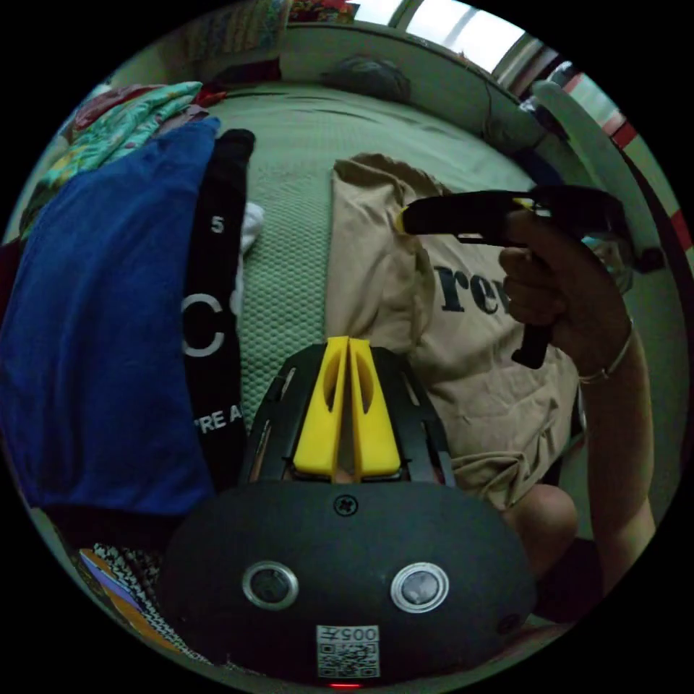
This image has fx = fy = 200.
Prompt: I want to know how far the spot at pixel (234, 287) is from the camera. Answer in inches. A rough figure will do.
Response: Around 7 in.

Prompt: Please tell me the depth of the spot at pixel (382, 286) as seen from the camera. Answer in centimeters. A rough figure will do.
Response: I'd say 29 cm.

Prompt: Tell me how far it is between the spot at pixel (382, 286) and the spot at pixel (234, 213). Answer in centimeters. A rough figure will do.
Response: Straight line: 22 cm.

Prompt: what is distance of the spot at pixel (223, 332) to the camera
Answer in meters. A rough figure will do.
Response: The spot at pixel (223, 332) sits about 0.17 m away.

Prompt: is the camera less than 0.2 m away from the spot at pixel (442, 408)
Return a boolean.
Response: False

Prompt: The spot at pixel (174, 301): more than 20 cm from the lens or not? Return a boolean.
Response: False

